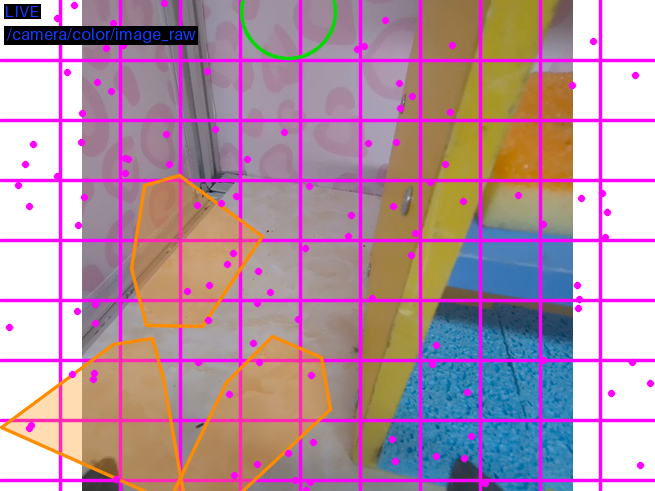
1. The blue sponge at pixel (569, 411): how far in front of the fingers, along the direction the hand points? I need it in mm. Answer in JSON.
{"result_mm": 78}
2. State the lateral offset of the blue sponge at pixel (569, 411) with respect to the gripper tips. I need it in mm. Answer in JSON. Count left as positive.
{"left_mm": -166}
